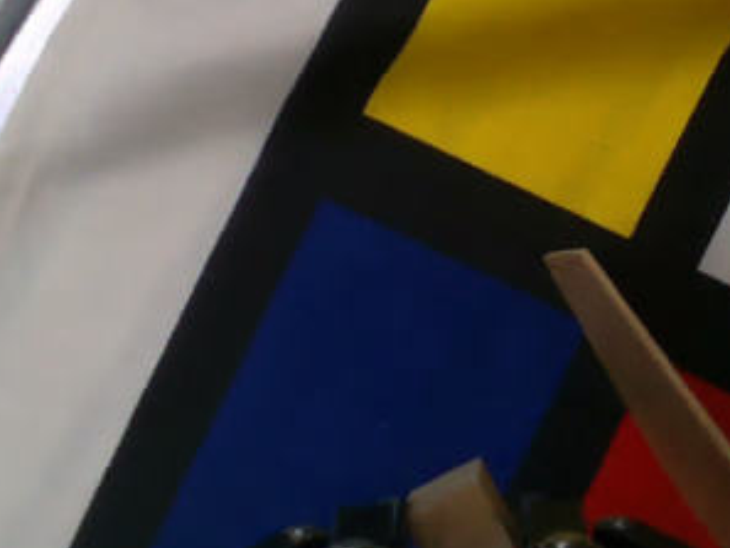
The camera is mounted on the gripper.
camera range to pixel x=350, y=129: 307 millimeters
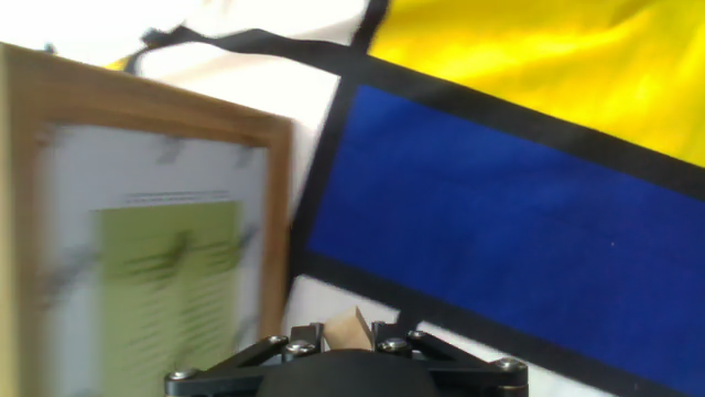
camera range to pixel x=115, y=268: 281 millimeters
